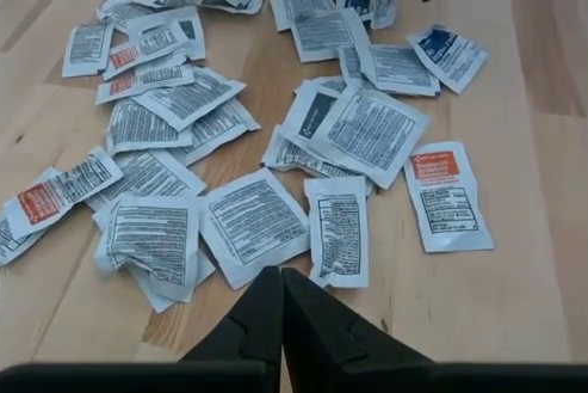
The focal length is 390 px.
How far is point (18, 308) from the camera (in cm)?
17.7
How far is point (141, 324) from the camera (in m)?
0.171
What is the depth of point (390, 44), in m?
0.258
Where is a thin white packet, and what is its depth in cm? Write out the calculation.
Position in the image: (255, 225)
Edge pixels: (210, 248), (293, 201)
Size in pixels = √((293 − 210)² + (248 − 201)²) = 95 px
True size ≈ 4.8 cm
Distance from the camera = focal length × true size / size in pixels = 390 × 4.8 / 95 = 19.7 cm
